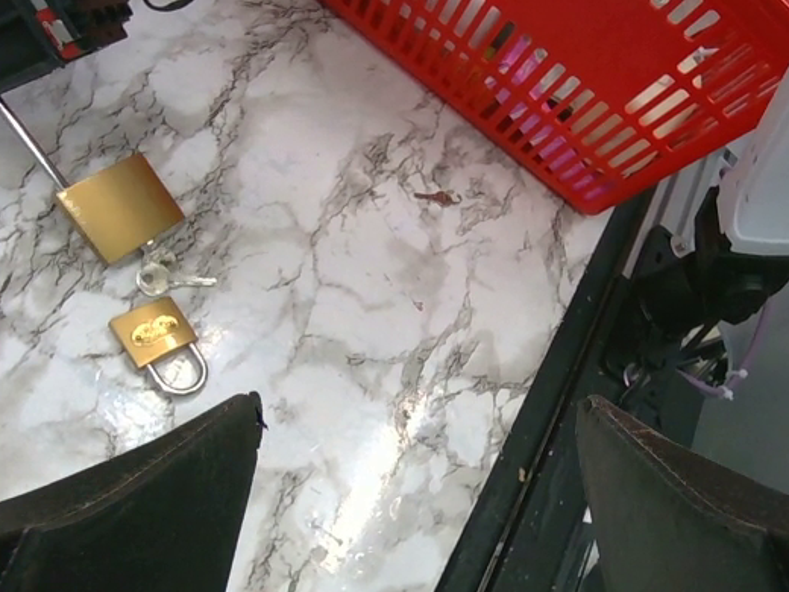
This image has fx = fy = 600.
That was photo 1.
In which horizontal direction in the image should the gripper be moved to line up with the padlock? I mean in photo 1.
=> left
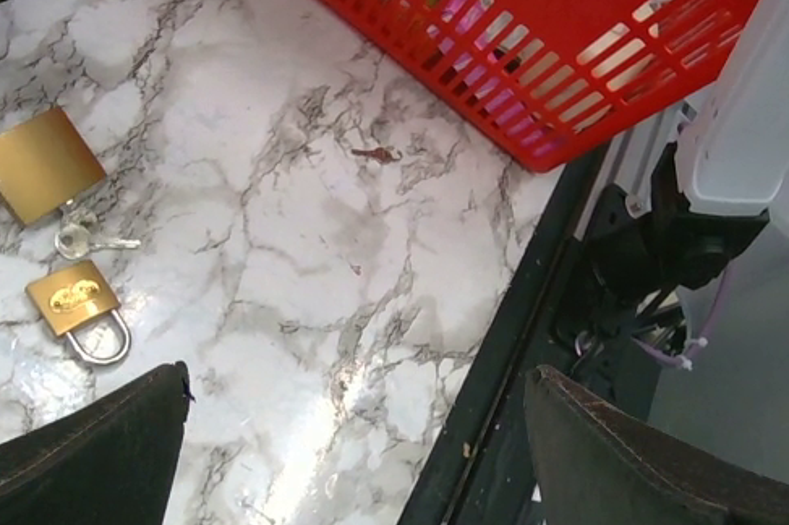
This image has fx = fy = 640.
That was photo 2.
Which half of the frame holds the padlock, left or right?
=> left
